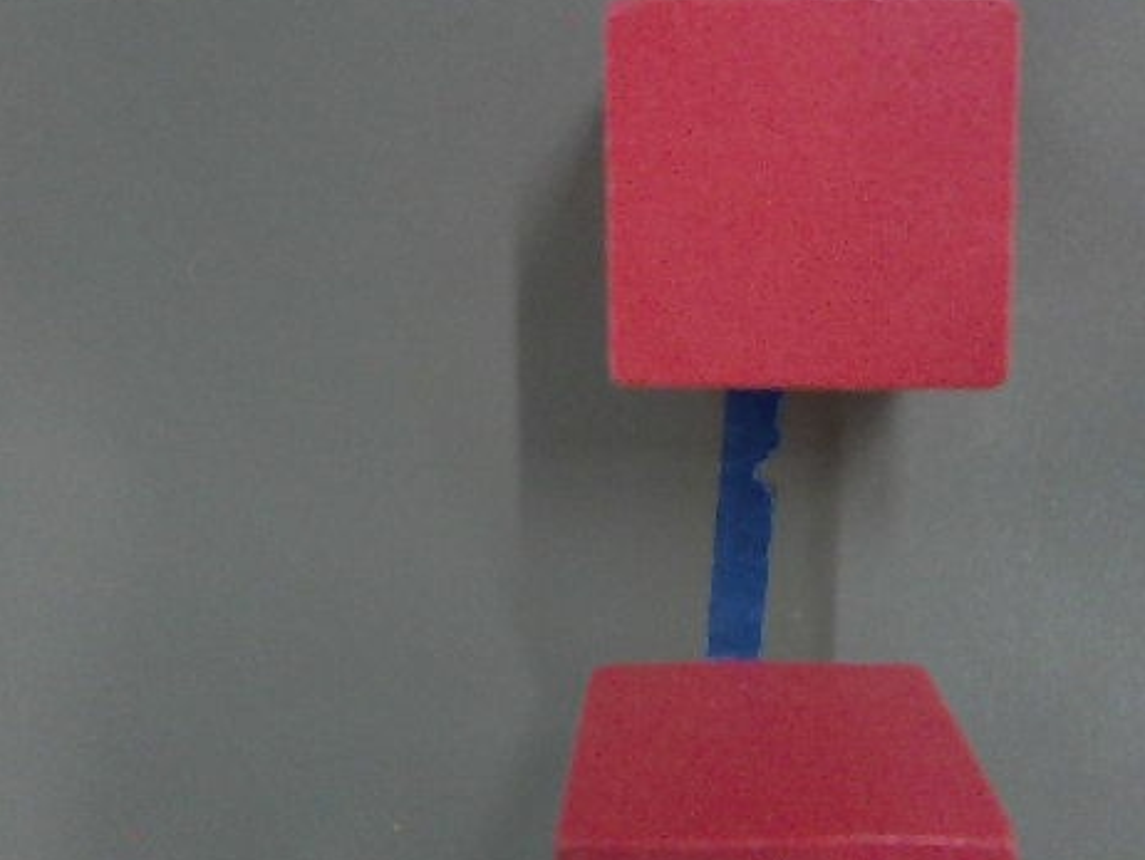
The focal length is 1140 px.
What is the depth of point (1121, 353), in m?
0.19
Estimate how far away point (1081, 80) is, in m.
0.19
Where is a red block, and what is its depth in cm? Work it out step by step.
Location: (757, 789)
Opposite edges: (568, 788), (987, 788)
Span in the image = 987 - 568 = 419 px
Physical span ≈ 5.0 cm
Distance from the camera = focal length · physical span / span in the image = 1140 · 5.0 / 419 = 13.6 cm
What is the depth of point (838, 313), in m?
0.15
